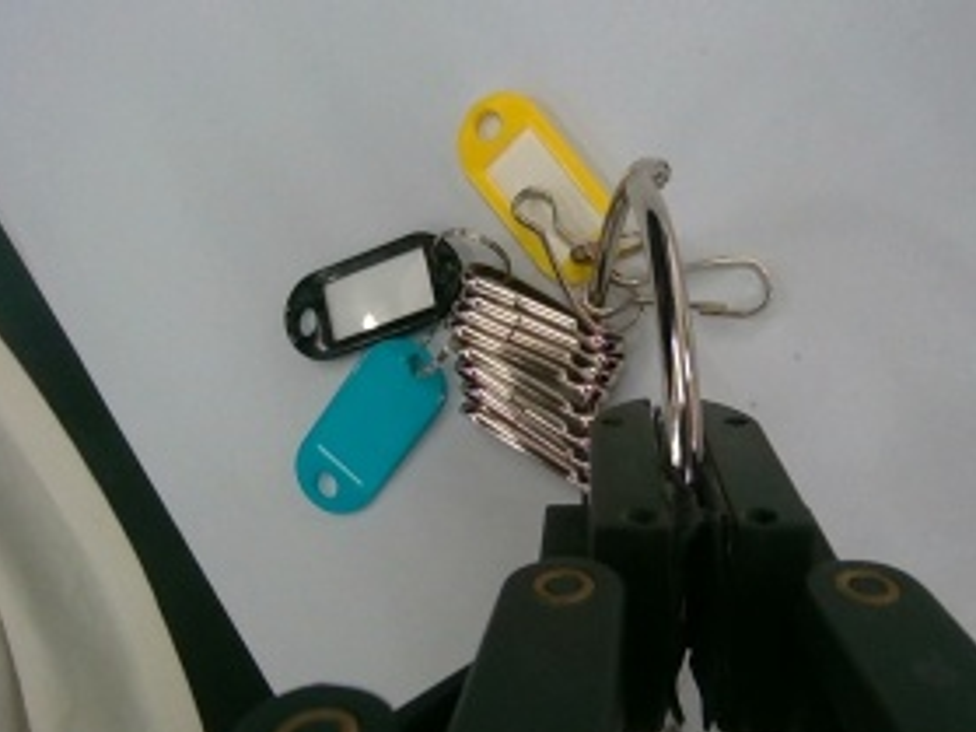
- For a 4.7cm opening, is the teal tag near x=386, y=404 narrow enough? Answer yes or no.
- yes
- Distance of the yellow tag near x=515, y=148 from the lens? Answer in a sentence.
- From the lens, the yellow tag near x=515, y=148 is about 16.8cm away.
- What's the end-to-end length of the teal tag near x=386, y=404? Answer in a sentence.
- At its longest, the teal tag near x=386, y=404 measures roughly 4.6cm.
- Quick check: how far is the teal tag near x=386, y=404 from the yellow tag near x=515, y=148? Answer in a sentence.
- The teal tag near x=386, y=404 and the yellow tag near x=515, y=148 sit about 6.4cm from each other.
